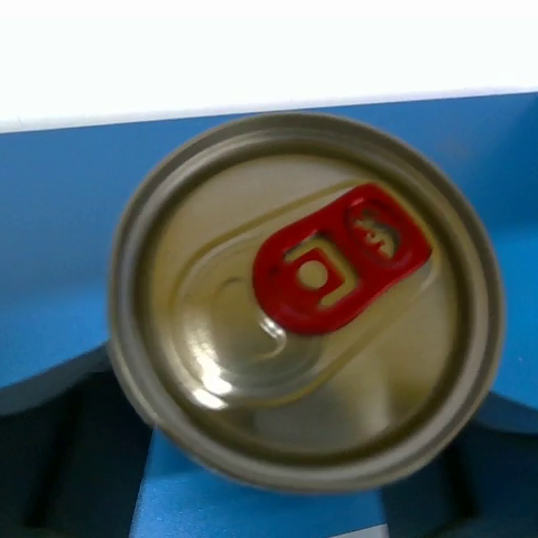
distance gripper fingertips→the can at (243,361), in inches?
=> 3.3 inches
